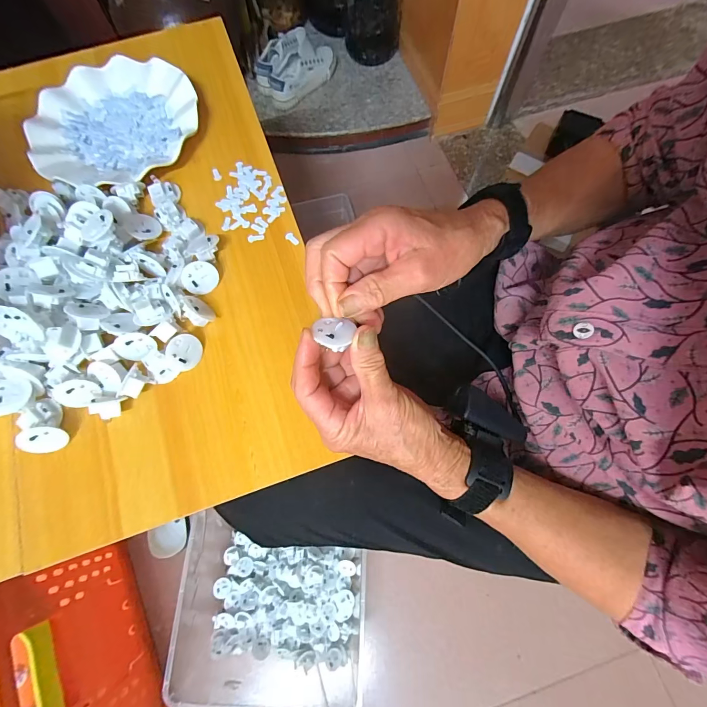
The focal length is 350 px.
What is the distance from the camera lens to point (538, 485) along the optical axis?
27.7 cm

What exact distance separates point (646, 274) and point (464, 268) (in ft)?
0.416

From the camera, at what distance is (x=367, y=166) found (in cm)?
110.7

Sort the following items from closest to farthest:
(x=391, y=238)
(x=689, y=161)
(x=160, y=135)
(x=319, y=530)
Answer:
1. (x=391, y=238)
2. (x=689, y=161)
3. (x=319, y=530)
4. (x=160, y=135)

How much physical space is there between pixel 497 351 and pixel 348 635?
59.9 cm

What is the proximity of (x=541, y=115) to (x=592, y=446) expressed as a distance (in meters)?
1.220

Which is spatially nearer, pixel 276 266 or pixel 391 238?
pixel 391 238

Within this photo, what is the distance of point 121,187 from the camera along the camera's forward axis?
36.5 cm

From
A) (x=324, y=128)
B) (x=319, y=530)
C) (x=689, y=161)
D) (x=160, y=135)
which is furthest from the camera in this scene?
(x=324, y=128)

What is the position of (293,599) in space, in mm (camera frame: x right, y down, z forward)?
(-111, 452, 650)

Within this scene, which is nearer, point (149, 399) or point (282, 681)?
point (149, 399)

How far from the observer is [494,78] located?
94.5 centimetres

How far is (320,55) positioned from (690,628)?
4.534ft

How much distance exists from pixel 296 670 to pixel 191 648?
0.199 m

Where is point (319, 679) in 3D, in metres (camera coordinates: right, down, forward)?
(-0.057, 0.555, 0.601)

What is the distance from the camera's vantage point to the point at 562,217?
305 mm

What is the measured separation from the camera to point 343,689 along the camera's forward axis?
596 mm

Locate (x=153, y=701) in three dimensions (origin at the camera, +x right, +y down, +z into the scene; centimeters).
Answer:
(-34.5, 59.9, 60.8)

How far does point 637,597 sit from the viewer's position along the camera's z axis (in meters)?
0.250

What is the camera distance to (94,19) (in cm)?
90.3

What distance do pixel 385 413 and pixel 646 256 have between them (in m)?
0.212

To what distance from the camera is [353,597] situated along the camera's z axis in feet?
2.122

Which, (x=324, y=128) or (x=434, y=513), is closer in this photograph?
(x=434, y=513)
